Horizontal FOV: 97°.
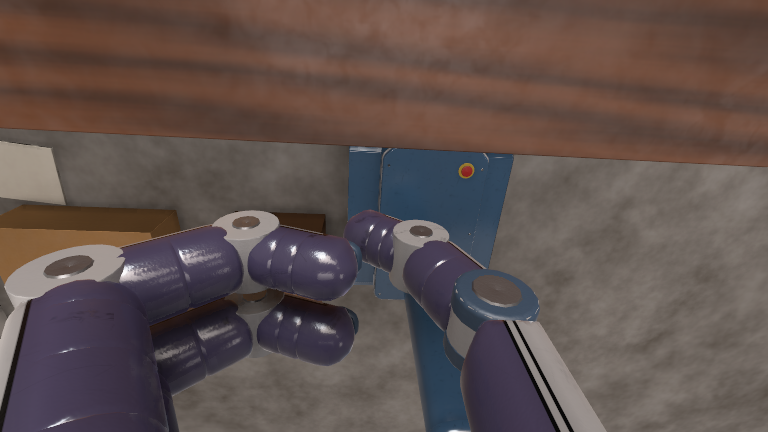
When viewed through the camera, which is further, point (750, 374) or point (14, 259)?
point (750, 374)

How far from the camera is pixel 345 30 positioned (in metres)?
0.391

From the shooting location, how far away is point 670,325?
173.4 centimetres

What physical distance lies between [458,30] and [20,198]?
5.475 feet

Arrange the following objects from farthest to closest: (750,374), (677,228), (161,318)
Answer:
(750,374) → (677,228) → (161,318)

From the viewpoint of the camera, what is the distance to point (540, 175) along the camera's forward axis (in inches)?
52.33

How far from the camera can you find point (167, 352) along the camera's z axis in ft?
0.260

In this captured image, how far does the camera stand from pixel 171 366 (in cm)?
7.9

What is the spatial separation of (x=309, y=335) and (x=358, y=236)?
0.125ft

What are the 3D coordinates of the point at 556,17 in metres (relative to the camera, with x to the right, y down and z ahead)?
(0.200, -0.230, 0.396)

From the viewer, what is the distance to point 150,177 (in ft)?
4.120

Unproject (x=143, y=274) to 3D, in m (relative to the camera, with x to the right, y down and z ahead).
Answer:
(-0.048, 0.012, 0.069)

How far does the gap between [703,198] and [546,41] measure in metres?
1.515

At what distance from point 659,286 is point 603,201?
60.5cm

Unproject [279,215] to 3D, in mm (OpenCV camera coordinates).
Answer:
(-403, -2, 1320)

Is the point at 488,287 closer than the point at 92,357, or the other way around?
the point at 92,357

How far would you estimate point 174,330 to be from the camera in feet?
0.271

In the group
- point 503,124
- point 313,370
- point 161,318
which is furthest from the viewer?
point 313,370

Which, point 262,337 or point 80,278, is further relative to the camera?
point 262,337

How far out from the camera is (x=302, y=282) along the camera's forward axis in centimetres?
7.9

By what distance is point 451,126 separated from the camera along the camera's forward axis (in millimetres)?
447

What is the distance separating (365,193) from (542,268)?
36.63 inches

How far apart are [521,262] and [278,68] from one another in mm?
1380
